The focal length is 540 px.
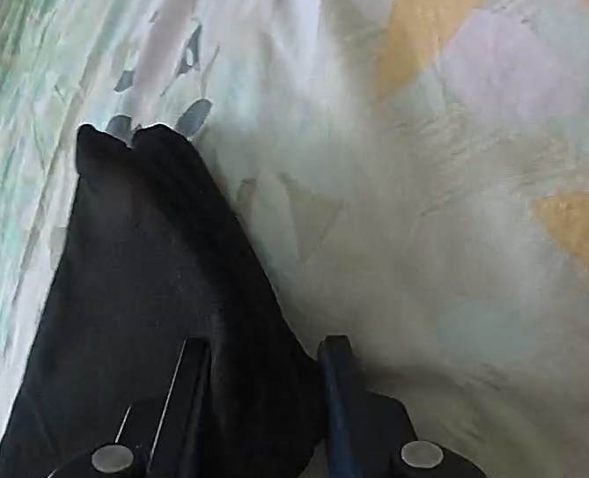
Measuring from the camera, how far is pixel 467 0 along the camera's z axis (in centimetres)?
9.4

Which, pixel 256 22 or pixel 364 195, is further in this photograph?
pixel 256 22

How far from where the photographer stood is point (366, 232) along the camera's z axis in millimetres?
108

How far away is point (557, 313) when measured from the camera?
77 mm

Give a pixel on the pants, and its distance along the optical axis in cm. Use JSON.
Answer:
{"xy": [165, 278], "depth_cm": 13.6}

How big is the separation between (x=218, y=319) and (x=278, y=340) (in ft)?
0.05

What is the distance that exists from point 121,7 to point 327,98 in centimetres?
16.7

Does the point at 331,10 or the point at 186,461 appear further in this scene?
the point at 331,10

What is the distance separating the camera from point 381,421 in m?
0.09

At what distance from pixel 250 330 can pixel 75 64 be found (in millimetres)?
225

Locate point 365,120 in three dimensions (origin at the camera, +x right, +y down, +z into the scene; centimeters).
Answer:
(1.5, -2.5, 11.2)

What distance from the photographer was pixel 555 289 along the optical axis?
0.08 m

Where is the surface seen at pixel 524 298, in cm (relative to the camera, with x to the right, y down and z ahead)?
(3.7, 1.0, 8.2)

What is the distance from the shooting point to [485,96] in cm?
9.0

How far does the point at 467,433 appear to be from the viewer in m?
0.09

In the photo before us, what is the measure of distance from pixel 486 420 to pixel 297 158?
7.3cm

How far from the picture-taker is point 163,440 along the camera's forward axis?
83 mm

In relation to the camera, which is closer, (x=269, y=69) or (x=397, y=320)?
(x=397, y=320)
